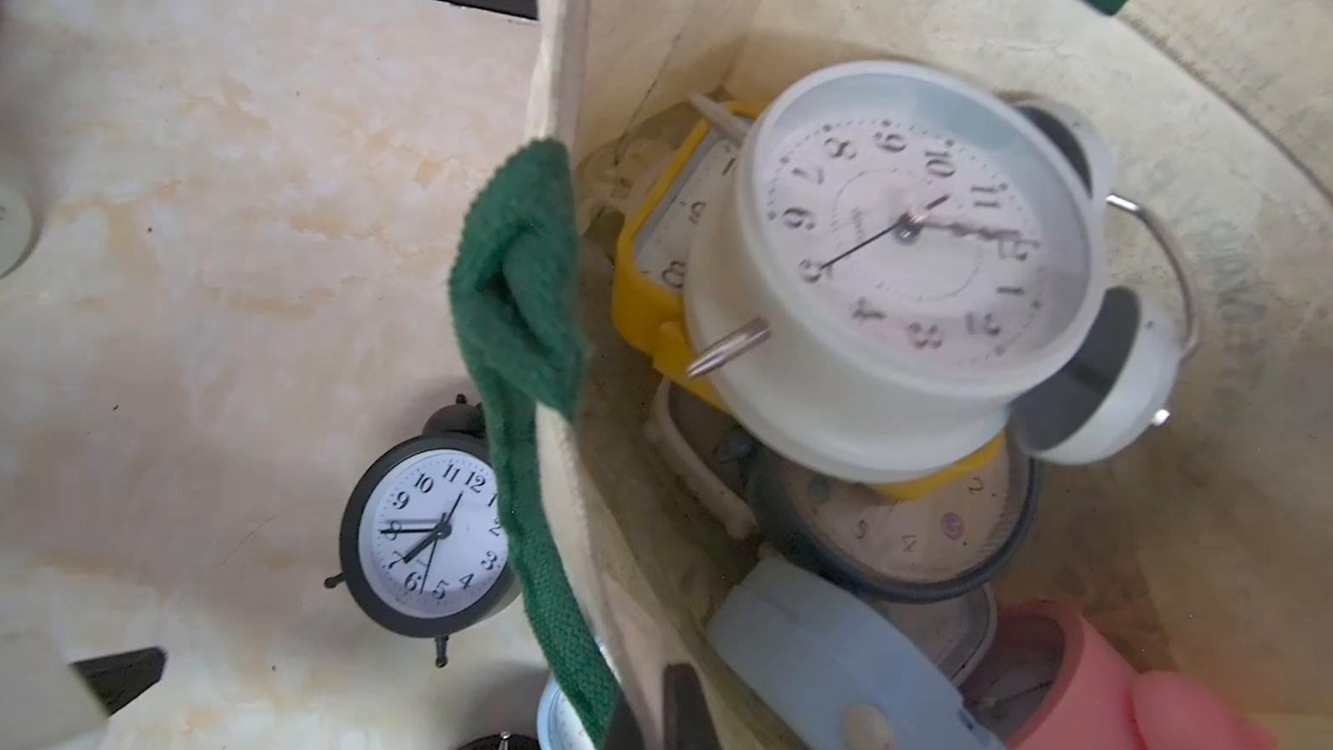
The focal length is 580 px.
Question: Do you know how wide the white clock is, in cm?
Answer: Looks like 11.0 cm.

Question: From the camera, how far is the white clock, in cm?
Answer: Looks like 15.0 cm.

